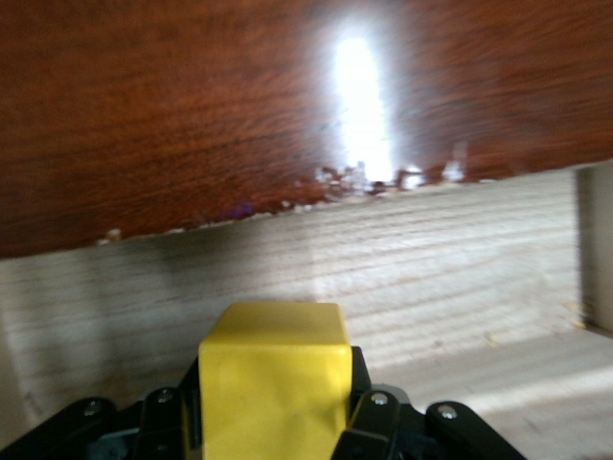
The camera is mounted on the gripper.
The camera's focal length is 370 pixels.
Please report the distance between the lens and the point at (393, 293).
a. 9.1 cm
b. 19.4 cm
b
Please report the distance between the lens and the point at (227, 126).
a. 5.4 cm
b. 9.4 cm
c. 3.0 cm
b
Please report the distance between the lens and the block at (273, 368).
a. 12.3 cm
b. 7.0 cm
a
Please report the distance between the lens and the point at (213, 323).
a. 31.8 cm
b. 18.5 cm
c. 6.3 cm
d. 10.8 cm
b
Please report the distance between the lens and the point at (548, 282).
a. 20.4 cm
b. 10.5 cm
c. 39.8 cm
a
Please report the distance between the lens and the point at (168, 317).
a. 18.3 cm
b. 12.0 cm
a
